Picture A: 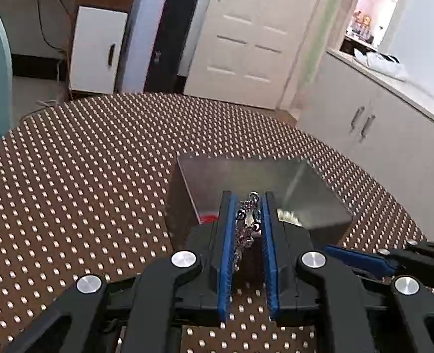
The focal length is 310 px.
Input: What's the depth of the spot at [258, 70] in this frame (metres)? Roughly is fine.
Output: 2.3 m
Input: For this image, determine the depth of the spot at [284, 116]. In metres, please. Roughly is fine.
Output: 2.6 m
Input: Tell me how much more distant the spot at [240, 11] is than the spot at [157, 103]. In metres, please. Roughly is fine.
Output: 1.5 m
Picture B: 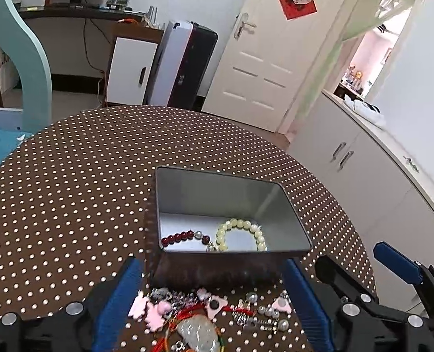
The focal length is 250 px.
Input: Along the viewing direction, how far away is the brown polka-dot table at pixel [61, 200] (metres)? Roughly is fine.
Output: 0.2 m
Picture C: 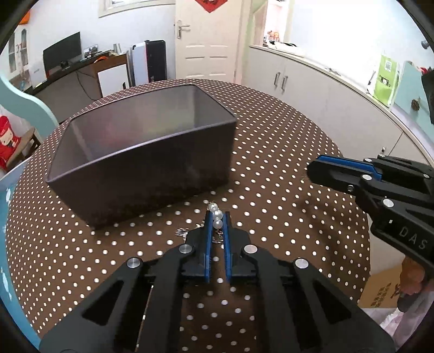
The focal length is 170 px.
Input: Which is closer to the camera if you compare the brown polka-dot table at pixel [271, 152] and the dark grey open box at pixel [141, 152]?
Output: the dark grey open box
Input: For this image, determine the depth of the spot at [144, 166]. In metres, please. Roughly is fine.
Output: 0.1 m
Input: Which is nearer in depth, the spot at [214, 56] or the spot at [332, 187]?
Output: the spot at [332, 187]
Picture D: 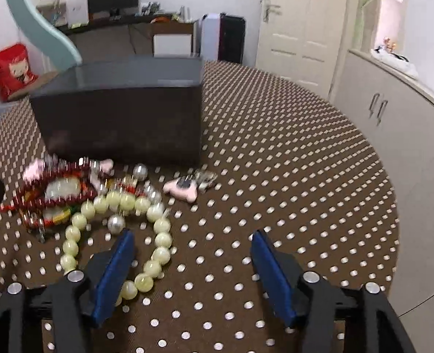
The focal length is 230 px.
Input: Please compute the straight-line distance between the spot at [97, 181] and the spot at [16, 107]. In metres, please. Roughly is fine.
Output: 0.3 m
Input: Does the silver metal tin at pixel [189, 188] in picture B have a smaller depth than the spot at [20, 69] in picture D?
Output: yes
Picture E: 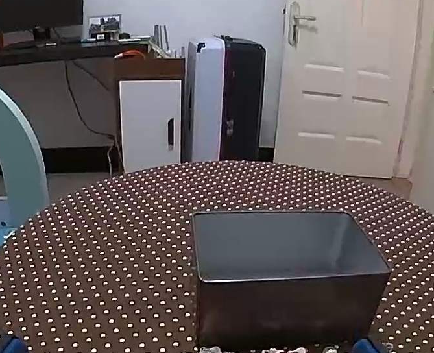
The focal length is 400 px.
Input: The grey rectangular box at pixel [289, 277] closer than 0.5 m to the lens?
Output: yes
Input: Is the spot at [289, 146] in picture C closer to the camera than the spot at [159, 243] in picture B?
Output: no
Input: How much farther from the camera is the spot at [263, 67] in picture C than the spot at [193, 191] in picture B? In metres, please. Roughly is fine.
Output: 0.7 m
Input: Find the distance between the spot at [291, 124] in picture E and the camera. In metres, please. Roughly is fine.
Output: 2.3 m
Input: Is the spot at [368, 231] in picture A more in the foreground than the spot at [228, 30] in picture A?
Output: yes
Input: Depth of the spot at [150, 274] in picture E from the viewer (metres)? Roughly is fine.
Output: 0.4 m
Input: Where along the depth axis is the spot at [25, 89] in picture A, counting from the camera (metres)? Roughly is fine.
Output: 1.7 m
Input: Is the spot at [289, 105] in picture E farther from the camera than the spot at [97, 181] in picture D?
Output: yes
